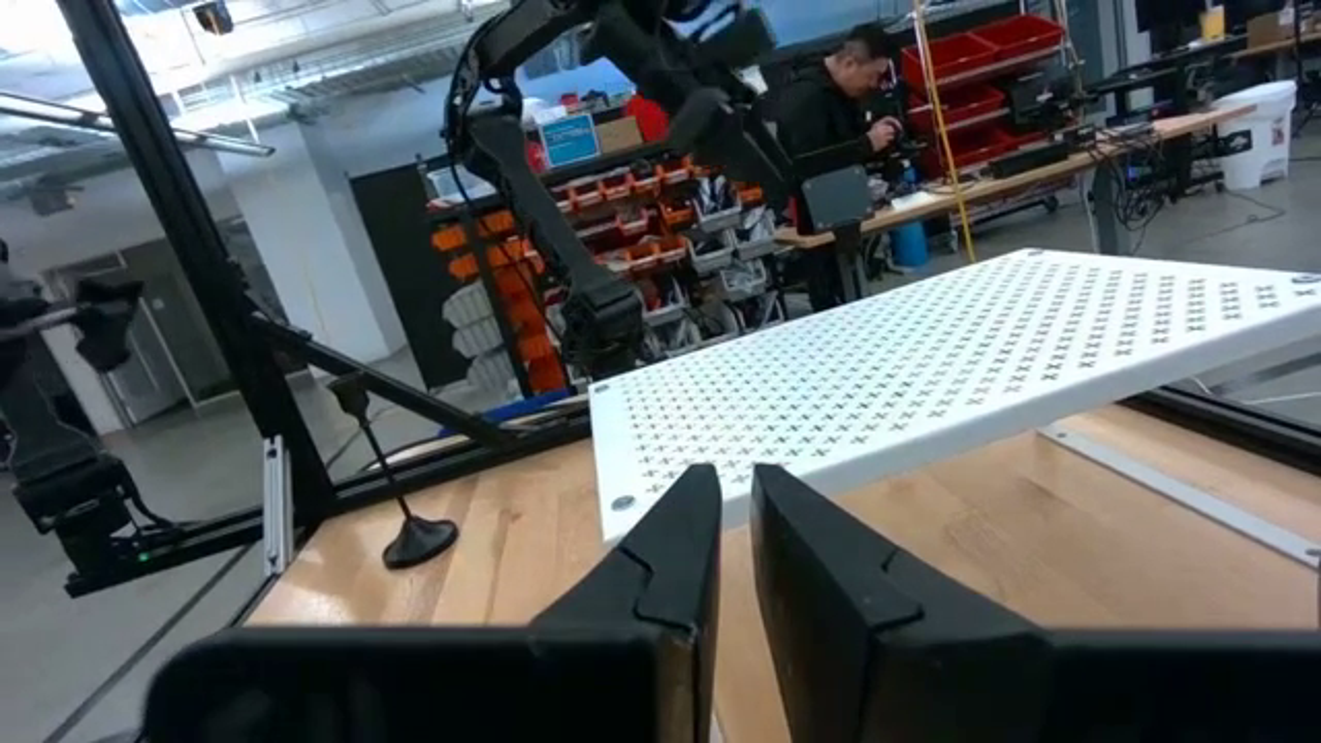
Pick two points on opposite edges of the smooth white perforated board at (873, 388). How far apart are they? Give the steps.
Actual span ≈ 31.6 cm
Edges: (599, 475), (1253, 270)
Span in the image = √((1253 - 599)² + (475 - 270)²) = 685 px
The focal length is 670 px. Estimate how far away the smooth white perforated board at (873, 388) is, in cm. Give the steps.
Distance from the camera = focal length · actual span / span in the image = 670 · 31.6 / 685 = 30.9 cm
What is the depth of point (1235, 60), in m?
3.895
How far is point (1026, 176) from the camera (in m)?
2.386
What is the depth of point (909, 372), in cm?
30.9
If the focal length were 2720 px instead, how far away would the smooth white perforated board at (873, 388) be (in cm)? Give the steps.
Distance from the camera = focal length · actual span / span in the image = 2720 · 31.6 / 685 = 125.5 cm
